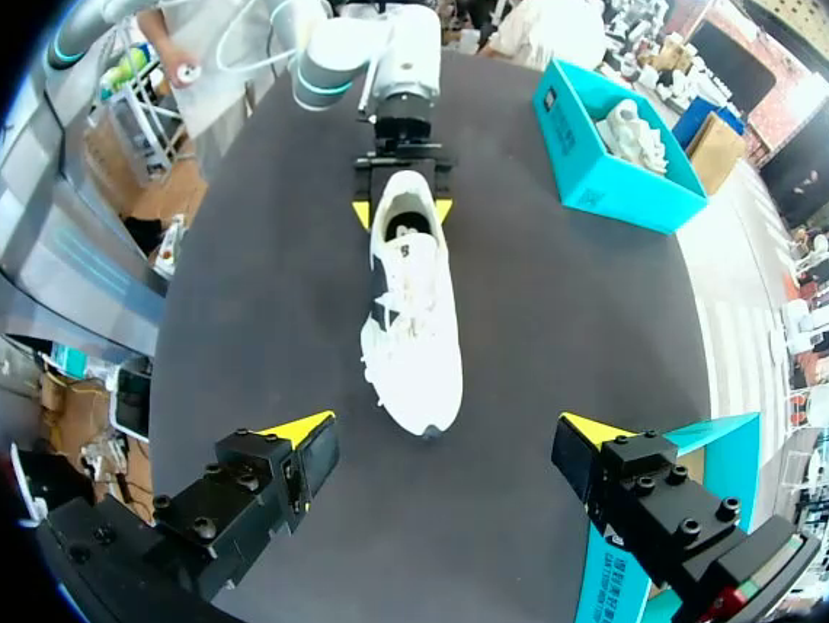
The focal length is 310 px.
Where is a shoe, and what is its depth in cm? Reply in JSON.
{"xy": [409, 341], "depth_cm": 29.6}
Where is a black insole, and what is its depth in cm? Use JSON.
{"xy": [409, 219], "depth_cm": 37.6}
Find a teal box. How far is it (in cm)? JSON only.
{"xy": [597, 182], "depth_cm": 43.0}
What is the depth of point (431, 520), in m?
0.304
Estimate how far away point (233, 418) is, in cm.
29.7
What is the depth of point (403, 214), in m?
0.377
